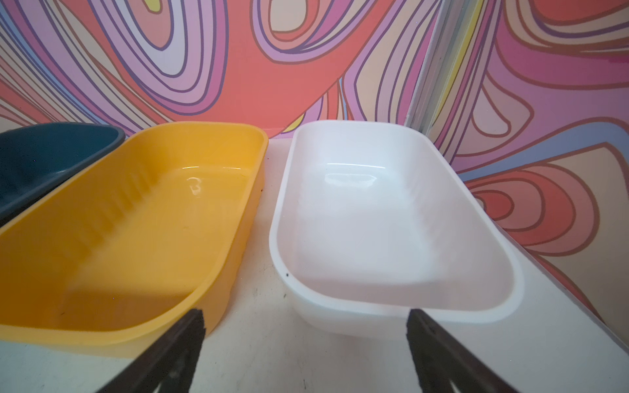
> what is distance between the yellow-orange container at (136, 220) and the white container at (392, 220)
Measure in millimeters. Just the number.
287
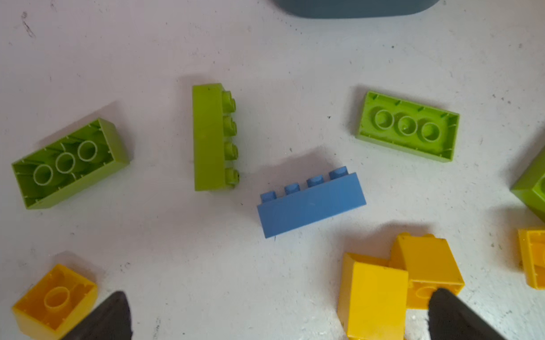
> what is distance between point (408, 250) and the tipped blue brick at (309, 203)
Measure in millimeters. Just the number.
68
